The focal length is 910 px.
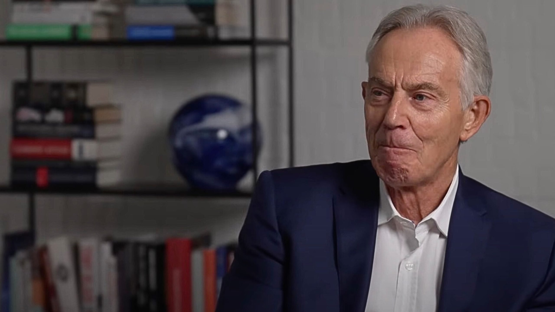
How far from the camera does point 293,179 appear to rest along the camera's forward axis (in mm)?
1771

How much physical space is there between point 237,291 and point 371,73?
1.53 ft

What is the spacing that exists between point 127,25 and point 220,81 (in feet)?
1.21

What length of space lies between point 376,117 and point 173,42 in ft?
3.74

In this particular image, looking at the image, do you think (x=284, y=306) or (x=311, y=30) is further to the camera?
(x=311, y=30)

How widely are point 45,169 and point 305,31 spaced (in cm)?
90

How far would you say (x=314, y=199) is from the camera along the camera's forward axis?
5.69 feet

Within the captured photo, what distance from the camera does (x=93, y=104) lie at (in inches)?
108

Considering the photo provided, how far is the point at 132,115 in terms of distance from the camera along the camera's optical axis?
9.77 feet

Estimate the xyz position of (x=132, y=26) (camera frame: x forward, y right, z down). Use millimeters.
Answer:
(2680, -427, -380)

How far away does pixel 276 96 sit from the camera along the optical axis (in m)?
2.84

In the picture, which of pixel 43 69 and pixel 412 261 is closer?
pixel 412 261

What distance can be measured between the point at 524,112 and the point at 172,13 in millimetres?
1066

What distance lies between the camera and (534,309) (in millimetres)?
1649

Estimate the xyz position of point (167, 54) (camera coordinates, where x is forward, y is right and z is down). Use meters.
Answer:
(2.95, -0.36, -0.33)

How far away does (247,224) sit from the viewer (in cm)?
172

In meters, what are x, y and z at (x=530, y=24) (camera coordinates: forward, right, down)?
(2.64, 0.73, -0.38)

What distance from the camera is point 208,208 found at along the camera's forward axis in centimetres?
296

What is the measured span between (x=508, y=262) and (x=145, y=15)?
143cm

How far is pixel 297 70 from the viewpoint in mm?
2820
